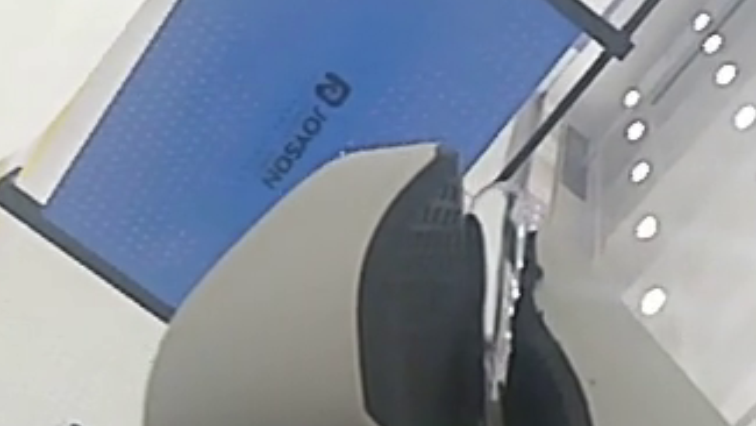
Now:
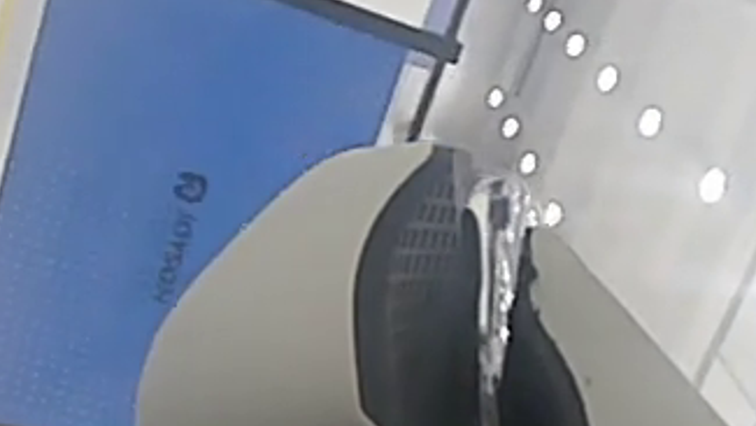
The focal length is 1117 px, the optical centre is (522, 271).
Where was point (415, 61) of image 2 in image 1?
[584, 44]
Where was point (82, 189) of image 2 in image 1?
[229, 56]
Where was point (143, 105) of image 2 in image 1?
out of view
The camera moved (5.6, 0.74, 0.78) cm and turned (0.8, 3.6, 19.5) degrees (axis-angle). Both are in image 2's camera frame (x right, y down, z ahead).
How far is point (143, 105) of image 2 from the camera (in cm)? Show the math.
Same point in image 1: out of view, so can't triangulate
Depth by eye ≈ 312.4 cm
